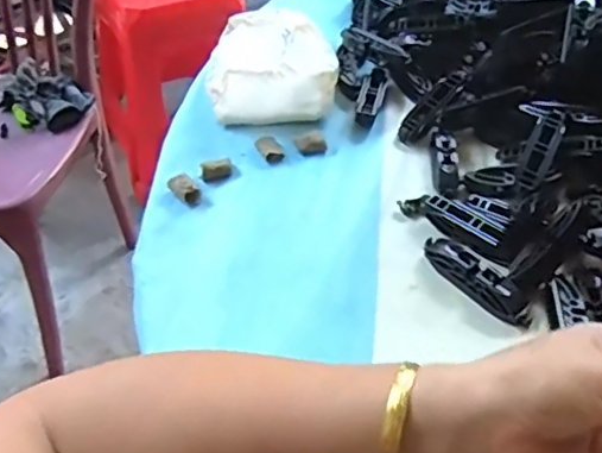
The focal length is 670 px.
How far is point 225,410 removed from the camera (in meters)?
0.314

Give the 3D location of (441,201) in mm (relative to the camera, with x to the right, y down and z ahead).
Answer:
(100, -18, 473)

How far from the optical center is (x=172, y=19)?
1.565m

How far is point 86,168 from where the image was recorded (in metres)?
1.597

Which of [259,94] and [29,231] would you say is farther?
[29,231]

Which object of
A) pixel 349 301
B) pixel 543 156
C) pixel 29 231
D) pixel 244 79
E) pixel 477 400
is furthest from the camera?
pixel 29 231

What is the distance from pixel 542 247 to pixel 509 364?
0.541 ft

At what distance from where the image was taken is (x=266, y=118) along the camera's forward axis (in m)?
0.554

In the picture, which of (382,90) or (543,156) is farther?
(382,90)

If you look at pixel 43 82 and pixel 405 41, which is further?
pixel 43 82

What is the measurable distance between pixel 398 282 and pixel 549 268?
96mm

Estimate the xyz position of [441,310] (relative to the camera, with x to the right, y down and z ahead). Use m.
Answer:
(0.088, 0.053, 0.422)

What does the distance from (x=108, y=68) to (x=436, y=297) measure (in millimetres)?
1682

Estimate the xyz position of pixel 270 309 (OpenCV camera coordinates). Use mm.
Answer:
(-19, 51, 419)

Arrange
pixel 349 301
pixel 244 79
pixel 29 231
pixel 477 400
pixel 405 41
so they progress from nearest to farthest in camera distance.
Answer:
1. pixel 477 400
2. pixel 349 301
3. pixel 244 79
4. pixel 405 41
5. pixel 29 231

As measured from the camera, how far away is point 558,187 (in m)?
0.499

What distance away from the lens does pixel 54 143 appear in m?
1.236

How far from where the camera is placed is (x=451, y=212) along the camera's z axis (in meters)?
0.470

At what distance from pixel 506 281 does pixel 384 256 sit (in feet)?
0.265

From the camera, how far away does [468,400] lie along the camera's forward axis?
0.940 ft

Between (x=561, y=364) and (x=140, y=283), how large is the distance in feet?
0.899

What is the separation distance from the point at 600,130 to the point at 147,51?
1.286m

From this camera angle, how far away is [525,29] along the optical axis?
22.36 inches
